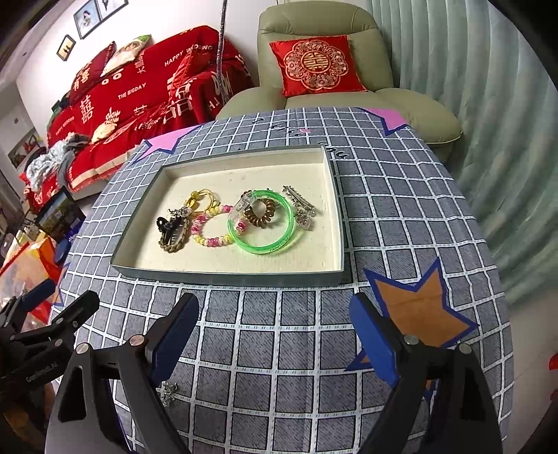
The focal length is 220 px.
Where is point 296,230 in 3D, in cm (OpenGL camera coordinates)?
(2.8, 1.0, -25.7)

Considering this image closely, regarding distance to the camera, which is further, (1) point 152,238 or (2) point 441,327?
(1) point 152,238

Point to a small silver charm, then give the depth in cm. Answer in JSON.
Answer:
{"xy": [169, 389], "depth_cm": 16.5}

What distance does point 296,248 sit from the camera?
0.243m

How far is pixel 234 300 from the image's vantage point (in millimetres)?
218

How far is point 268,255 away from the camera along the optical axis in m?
0.243

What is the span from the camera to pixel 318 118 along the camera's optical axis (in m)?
0.434

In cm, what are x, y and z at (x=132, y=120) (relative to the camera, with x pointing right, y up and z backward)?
(-104.0, 87.3, -115.6)

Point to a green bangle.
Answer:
(265, 248)

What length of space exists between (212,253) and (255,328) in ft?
0.351

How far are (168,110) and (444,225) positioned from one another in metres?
1.116

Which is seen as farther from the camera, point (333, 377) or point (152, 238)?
point (152, 238)

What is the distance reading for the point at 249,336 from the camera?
19.5 centimetres

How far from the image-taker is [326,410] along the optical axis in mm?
141

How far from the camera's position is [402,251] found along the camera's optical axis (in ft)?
0.722

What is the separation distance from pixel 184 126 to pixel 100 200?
0.645m

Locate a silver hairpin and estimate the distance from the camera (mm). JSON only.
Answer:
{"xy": [300, 199], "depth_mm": 275}

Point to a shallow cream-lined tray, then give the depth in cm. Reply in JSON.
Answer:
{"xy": [227, 276], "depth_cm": 20.4}

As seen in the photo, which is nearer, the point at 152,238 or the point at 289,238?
the point at 289,238

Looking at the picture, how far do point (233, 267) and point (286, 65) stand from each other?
1053 mm

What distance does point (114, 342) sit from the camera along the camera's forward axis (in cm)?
20.1

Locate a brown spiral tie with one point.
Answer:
(260, 215)
